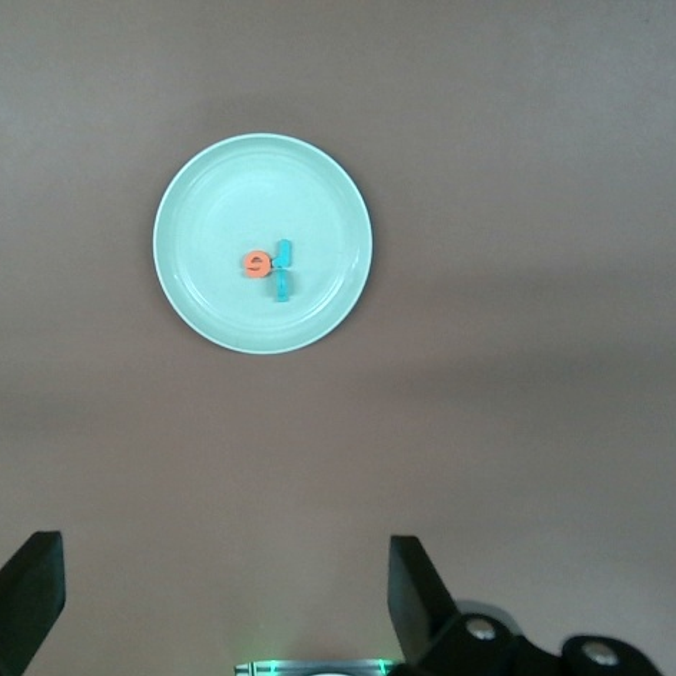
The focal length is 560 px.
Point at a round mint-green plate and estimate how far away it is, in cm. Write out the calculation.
Location: (257, 189)
Edge pixels: (262, 133), (262, 353)
Size in the image = 353 - 133 = 220 px
True size ≈ 19.8 cm
Depth = focal length · true size / size in the image = 560 · 19.8 / 220 = 50.4 cm
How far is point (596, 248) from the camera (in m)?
0.513
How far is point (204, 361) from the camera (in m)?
0.563
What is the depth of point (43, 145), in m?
0.506
